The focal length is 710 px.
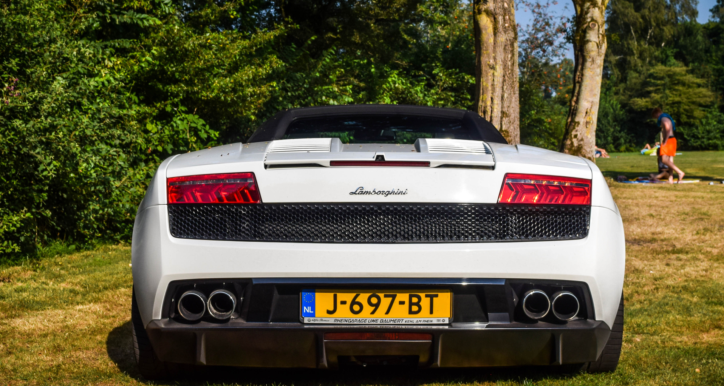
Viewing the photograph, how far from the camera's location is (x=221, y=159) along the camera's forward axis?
2933mm

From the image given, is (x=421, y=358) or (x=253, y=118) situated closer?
(x=421, y=358)

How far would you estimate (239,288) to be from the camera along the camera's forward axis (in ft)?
9.14

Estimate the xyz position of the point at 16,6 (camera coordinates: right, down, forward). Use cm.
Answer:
(-282, -152, 596)

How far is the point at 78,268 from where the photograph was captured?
641cm

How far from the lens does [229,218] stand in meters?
2.80

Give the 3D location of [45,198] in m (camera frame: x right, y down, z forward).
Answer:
(-2.72, 0.05, 6.22)

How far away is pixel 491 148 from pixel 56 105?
13.9ft

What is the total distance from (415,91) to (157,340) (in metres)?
13.7

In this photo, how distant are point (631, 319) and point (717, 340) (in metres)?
0.60

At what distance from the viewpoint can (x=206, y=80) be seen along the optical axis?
9.04 meters

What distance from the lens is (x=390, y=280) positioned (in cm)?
270

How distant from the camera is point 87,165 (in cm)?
670

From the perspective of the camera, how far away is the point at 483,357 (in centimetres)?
279

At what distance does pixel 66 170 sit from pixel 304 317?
4359 millimetres

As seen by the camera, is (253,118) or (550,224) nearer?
(550,224)

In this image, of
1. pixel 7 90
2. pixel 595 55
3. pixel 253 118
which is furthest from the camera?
pixel 595 55

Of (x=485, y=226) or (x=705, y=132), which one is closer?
(x=485, y=226)

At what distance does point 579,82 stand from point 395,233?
42.1ft

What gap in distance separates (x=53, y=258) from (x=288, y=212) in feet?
16.1

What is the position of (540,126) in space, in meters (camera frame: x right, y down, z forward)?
(5.31, -1.98, 21.24)

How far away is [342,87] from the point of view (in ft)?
45.8

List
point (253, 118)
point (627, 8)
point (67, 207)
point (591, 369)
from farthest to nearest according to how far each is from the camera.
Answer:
point (627, 8), point (253, 118), point (67, 207), point (591, 369)
